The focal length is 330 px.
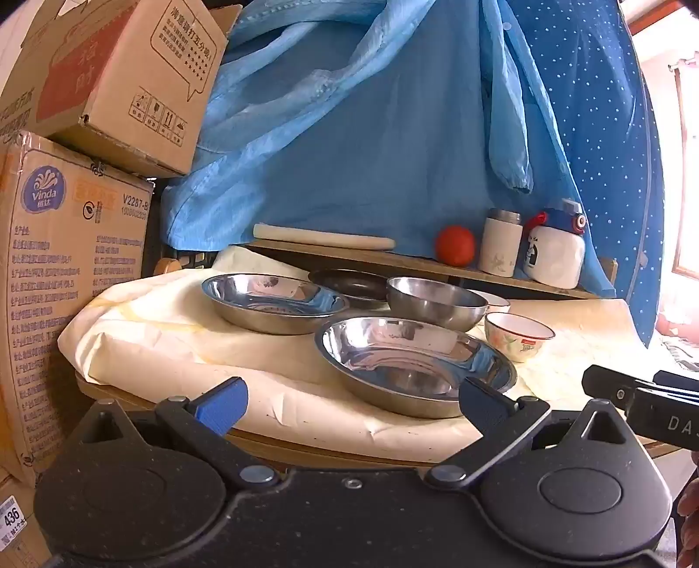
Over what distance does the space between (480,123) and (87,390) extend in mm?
612

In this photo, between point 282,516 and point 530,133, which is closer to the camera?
point 282,516

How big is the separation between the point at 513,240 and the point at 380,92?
346mm

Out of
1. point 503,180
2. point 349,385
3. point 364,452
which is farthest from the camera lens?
point 503,180

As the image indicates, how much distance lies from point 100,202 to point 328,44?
0.374 m

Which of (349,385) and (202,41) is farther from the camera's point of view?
(202,41)

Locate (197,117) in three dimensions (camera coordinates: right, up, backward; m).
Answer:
(-0.170, 0.202, -0.284)

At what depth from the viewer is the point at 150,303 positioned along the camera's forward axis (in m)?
0.250

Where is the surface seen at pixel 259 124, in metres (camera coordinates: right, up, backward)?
(-0.109, 0.207, -0.327)

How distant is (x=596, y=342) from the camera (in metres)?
0.411

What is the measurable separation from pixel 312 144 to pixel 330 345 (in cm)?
38.9

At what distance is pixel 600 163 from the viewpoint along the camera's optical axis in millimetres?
502

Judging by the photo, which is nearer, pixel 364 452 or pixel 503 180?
pixel 364 452

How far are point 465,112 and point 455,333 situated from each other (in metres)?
0.397

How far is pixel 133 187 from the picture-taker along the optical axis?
265 millimetres

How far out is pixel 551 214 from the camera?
0.467 m

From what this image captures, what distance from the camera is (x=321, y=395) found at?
196 millimetres

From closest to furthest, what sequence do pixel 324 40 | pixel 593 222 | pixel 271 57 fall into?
pixel 271 57
pixel 324 40
pixel 593 222

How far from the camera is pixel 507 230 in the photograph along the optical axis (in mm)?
473

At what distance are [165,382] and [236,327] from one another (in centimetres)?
12.9

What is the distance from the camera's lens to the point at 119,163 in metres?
0.227

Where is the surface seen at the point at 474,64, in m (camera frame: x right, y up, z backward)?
(0.211, 0.417, -0.428)

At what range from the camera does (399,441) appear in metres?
0.165
